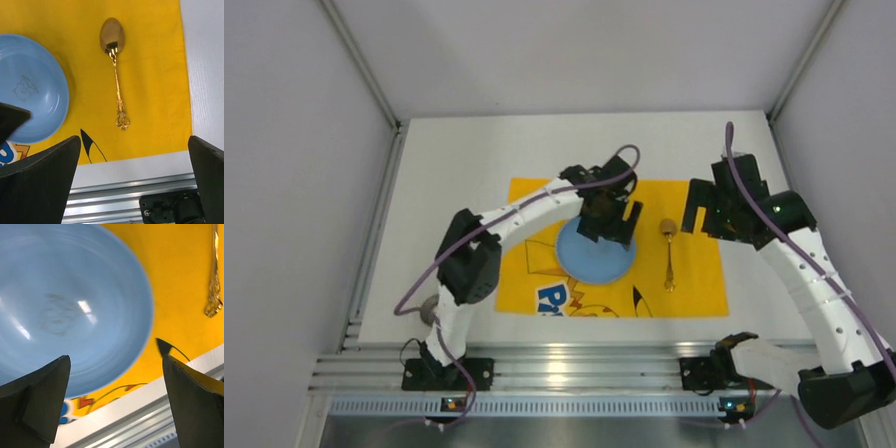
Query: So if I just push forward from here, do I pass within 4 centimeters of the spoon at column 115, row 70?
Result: Nope
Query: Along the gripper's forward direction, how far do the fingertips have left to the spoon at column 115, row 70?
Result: 19 centimeters forward.
